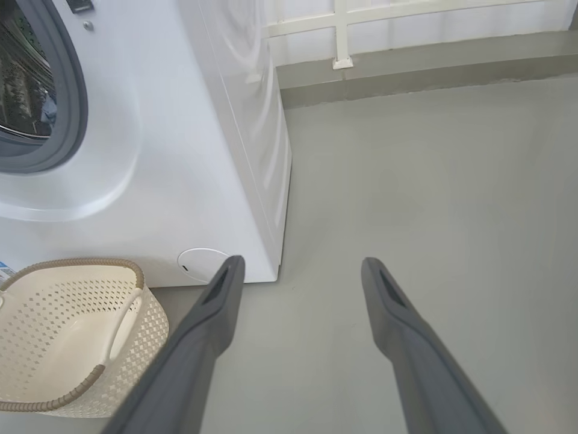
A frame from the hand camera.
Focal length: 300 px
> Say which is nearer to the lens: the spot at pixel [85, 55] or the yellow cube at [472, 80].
not in view
